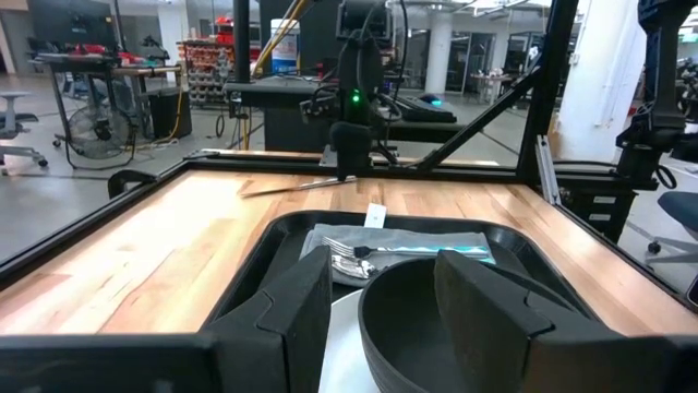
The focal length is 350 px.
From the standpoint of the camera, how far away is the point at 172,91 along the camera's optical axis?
12.235 ft

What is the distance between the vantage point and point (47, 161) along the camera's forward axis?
3166 millimetres

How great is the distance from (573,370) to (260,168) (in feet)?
2.501

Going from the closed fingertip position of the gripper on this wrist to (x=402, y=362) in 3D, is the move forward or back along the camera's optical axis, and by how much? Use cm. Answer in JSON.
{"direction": "forward", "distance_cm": 19.4}

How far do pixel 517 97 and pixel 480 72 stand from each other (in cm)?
424.8

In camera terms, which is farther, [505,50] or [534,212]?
[505,50]

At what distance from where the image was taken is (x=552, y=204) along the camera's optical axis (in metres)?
0.670

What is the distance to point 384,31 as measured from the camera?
0.440 metres

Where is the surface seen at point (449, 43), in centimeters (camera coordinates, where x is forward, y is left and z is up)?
(434.8, -120.8, 194.3)

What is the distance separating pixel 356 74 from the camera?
0.463 metres

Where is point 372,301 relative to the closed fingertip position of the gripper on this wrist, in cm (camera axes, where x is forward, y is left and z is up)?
(19.3, -0.7, -6.8)

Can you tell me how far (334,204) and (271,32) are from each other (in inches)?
44.81

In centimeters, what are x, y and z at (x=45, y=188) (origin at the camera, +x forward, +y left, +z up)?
(264.8, 232.8, 9.1)

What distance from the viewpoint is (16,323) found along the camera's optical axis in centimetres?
32.9

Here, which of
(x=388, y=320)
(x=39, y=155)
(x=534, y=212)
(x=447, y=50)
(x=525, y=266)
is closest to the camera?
(x=388, y=320)

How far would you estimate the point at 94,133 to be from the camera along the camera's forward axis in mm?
3365

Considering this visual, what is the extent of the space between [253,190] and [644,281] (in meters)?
0.613

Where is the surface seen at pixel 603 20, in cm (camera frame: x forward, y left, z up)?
(295.3, -212.7, 152.3)

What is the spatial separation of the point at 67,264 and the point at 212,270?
0.174 m

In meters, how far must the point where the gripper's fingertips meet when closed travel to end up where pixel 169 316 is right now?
0.324

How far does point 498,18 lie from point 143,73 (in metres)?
4.059

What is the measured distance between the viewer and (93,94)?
3444 mm

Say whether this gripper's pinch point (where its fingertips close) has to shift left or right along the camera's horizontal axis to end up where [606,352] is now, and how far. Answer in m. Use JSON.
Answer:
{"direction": "right", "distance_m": 0.022}

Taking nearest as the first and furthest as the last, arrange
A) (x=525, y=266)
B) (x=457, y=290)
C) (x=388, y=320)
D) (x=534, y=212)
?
(x=457, y=290)
(x=388, y=320)
(x=525, y=266)
(x=534, y=212)

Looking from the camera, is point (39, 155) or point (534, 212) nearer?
point (534, 212)

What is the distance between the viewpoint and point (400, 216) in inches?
21.86

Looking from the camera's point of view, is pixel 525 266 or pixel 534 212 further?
pixel 534 212
